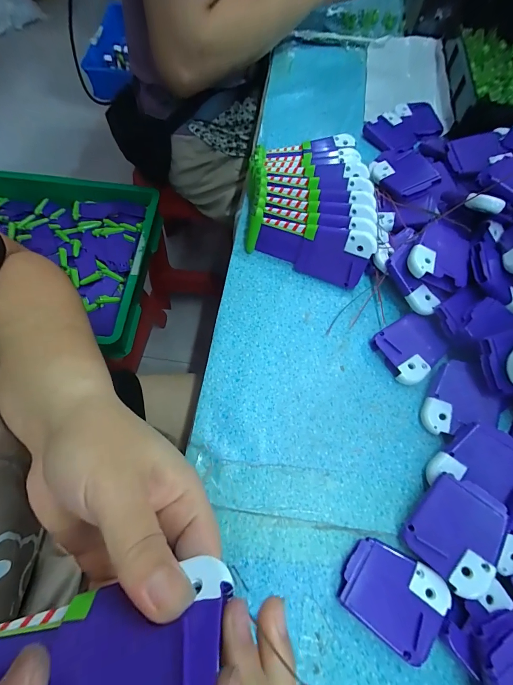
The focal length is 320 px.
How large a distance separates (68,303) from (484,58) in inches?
24.37

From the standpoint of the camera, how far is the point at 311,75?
446mm

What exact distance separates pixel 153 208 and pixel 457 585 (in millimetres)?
727

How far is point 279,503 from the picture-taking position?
23.3cm

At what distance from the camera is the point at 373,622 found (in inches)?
7.80

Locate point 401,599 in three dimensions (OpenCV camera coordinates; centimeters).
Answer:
(9.2, 16.4, 20.2)

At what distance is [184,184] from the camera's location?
2.221 feet

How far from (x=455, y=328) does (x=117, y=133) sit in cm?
74.1

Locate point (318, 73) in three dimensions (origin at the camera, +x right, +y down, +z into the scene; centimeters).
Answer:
(8.8, -38.1, 45.1)

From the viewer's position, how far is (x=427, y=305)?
282mm

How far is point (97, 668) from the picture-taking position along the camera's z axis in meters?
0.107

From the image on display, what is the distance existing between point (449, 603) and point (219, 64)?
60.2 cm

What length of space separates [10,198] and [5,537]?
755 mm

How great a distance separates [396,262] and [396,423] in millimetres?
141

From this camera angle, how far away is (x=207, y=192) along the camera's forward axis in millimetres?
667

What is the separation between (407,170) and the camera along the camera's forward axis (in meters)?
0.332

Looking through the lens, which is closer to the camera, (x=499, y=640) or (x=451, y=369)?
(x=499, y=640)

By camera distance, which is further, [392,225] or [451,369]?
[392,225]

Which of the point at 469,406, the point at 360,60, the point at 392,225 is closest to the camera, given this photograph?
the point at 469,406

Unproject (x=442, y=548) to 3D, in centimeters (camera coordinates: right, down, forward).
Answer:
(12.2, 13.4, 20.7)

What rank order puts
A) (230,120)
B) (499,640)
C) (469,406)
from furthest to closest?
(230,120), (469,406), (499,640)

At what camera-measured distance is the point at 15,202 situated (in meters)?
0.689

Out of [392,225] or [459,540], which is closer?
[459,540]
